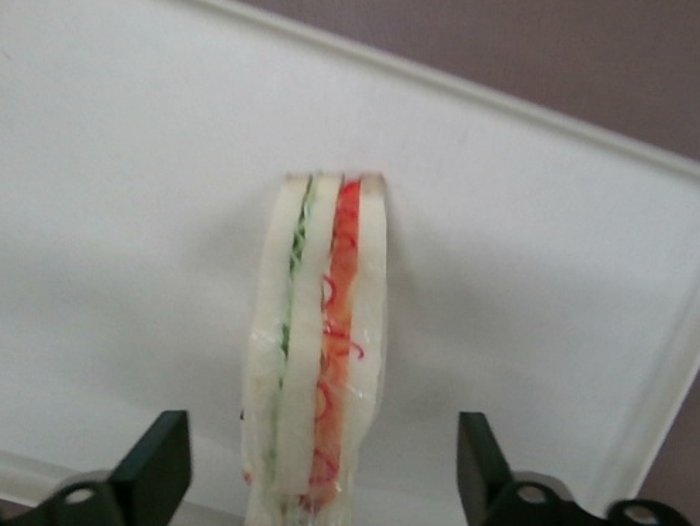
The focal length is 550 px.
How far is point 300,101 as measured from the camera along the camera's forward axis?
245 mm

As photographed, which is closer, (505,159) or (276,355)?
(276,355)

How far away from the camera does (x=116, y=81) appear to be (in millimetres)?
245

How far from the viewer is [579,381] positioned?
0.896ft

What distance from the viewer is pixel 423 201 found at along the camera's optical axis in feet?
0.83

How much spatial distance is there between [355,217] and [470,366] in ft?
0.34

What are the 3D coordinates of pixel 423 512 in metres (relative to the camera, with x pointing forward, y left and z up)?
(0.293, -0.040, -0.133)

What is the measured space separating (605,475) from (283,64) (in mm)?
263

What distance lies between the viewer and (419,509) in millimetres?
293

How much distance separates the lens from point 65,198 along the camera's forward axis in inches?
10.17

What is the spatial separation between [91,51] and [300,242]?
0.13 meters

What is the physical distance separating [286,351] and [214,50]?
0.14m

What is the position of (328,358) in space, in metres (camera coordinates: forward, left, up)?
(0.208, 0.008, -0.036)

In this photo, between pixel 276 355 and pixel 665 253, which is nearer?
pixel 276 355

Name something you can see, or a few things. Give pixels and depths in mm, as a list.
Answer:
- tray [81, 188]: 257 mm
- sandwich [316, 357]: 206 mm

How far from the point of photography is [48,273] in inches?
10.52

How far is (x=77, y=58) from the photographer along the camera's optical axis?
0.24 meters

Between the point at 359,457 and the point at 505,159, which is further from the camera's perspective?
the point at 359,457
